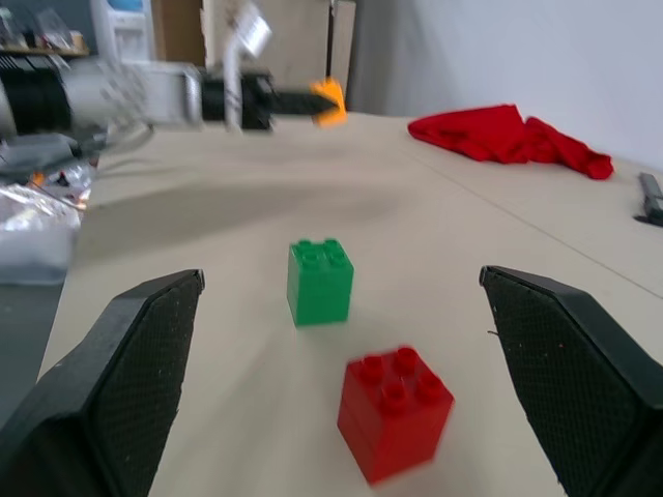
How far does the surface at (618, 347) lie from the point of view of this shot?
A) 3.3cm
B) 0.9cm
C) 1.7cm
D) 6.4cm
D
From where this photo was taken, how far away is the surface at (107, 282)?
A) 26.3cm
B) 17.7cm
A
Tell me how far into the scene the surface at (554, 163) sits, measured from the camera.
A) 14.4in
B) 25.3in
B
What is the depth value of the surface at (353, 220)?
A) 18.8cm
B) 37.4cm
B
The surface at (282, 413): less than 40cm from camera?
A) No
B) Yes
B
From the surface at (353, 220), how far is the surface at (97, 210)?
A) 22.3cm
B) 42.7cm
A
